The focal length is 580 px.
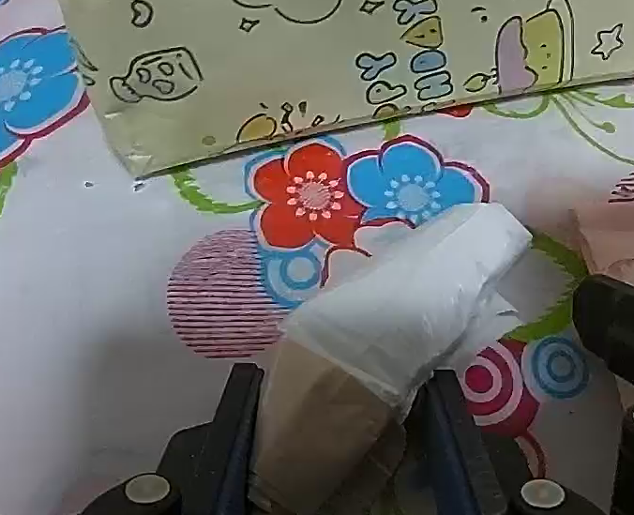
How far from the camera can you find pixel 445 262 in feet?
0.403

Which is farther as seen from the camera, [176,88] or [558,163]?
[558,163]

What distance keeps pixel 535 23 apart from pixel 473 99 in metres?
0.033

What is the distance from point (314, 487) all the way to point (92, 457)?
2.24 inches

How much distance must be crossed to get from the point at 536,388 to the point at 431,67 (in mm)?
94

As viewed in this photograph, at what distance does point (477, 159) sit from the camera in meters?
0.171

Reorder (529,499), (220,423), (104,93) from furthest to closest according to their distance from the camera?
(104,93) → (220,423) → (529,499)

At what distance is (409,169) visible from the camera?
0.170 m

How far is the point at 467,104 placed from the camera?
0.184m

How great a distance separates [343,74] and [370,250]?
49 millimetres

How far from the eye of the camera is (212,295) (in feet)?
0.481

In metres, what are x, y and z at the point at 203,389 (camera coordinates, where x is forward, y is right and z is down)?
(0.132, -0.027, 0.031)

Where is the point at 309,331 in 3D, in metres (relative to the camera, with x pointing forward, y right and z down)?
(0.110, -0.001, 0.014)

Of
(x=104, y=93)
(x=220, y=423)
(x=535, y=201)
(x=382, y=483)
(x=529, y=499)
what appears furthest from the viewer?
(x=535, y=201)

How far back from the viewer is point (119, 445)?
0.407ft

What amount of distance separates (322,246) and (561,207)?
71 mm

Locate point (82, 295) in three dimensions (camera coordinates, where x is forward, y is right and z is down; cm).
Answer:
(14.8, -6.4, 1.1)

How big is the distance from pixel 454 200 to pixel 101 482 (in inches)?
4.72

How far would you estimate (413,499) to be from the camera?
0.378 ft

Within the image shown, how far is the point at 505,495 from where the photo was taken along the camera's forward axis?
0.245 feet

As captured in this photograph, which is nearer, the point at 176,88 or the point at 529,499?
the point at 529,499

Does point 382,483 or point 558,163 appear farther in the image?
point 558,163

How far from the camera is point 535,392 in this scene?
127mm
